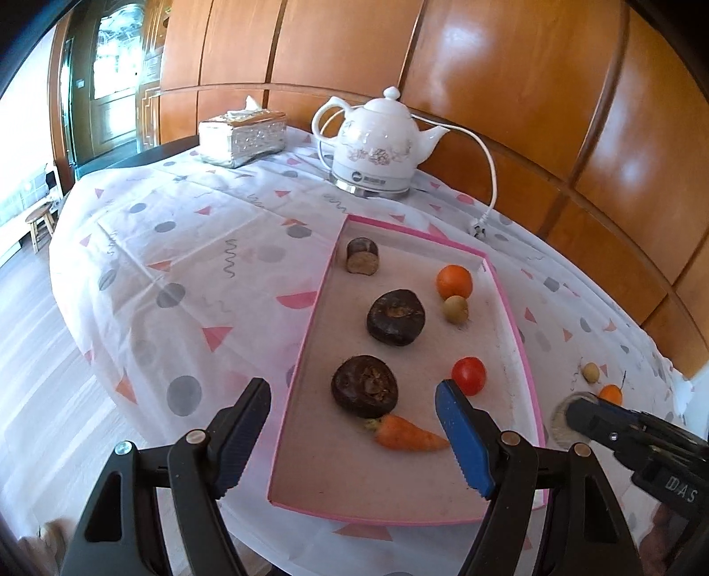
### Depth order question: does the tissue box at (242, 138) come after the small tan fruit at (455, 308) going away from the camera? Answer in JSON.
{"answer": true}

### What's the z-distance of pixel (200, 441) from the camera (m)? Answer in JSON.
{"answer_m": 0.066}

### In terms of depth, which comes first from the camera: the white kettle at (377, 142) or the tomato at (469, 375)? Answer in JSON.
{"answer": "tomato"}

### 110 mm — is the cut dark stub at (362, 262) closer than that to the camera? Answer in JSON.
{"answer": false}

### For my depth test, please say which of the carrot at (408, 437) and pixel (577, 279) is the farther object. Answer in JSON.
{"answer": "pixel (577, 279)"}

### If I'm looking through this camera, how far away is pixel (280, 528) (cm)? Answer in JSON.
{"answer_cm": 12.0}

